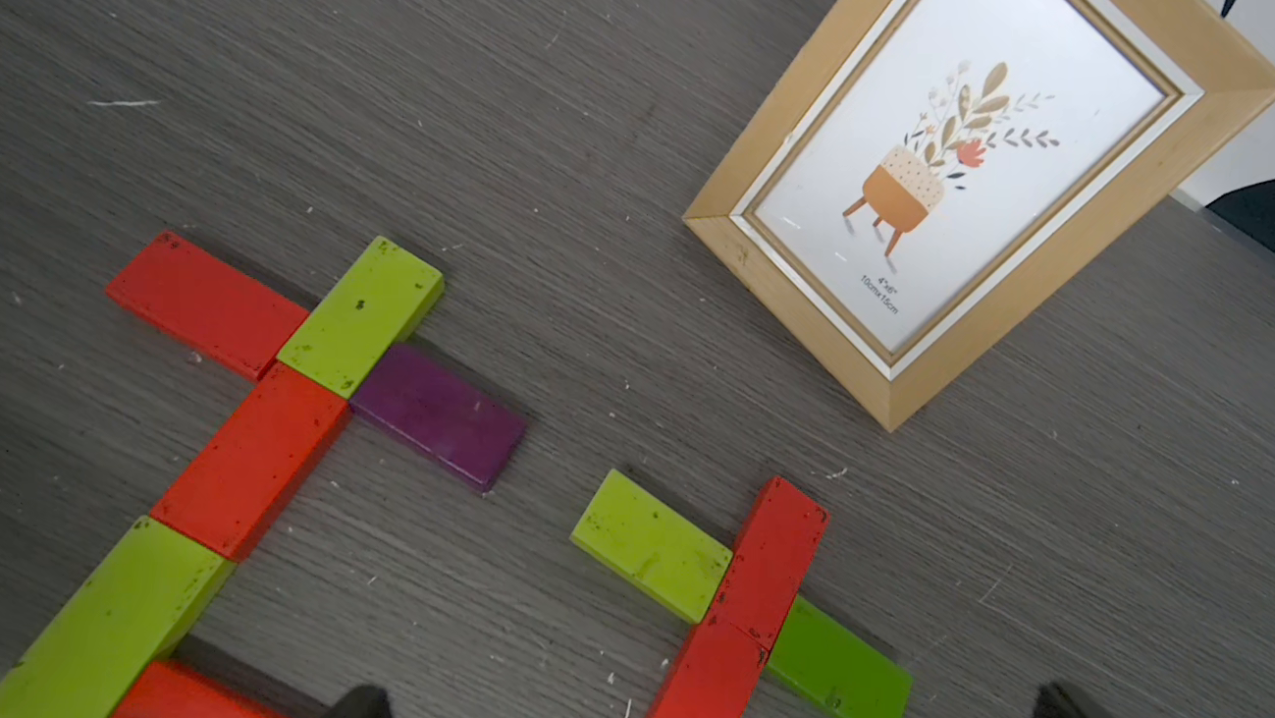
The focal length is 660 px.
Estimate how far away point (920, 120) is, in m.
0.275
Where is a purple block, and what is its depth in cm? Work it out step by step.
Location: (416, 401)
Edges: (371, 372), (508, 459)
Apparent size = sqrt((508 - 371)^2 + (459 - 372)^2) = 162 px
Real size ≈ 6.0 cm
Depth = focal length * real size / apparent size = 660 * 6.0 / 162 = 24.4 cm
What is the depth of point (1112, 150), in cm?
25.0
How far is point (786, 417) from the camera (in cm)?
31.4
